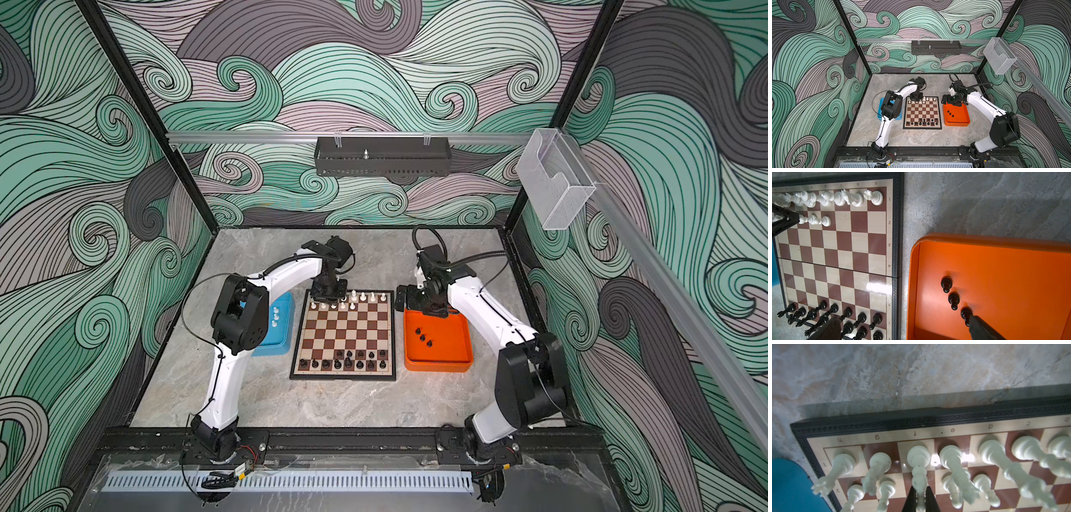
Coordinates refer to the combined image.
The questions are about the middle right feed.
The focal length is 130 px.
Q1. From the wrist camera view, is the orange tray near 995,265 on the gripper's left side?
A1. no

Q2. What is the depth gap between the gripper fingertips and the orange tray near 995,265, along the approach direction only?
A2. 0.079 metres

